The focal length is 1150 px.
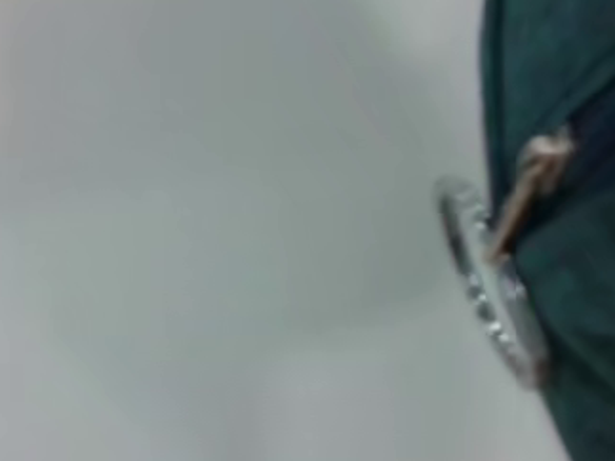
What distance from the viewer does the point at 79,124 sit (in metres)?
0.271

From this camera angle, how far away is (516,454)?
23.1 centimetres

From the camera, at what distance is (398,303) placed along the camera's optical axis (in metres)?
0.246

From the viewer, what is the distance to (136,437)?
24.3 centimetres

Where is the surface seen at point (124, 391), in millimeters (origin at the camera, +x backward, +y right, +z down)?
(-247, -40, 35)

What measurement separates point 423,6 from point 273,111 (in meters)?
0.042

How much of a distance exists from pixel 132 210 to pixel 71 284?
0.022m

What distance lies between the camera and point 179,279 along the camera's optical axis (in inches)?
10.03

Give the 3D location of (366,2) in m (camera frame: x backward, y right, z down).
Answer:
(-0.272, 0.014, -0.053)

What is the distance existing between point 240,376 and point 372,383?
28 mm

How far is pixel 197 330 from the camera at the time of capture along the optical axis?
0.250m

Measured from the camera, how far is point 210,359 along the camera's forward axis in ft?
0.811

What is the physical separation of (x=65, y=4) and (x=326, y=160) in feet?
0.254

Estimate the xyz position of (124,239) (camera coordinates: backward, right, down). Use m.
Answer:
(-0.260, -0.041, 0.002)

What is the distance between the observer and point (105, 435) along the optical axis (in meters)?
0.244

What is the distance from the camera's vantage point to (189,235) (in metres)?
0.258

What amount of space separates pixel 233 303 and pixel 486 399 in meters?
0.058

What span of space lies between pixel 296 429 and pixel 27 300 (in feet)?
0.225
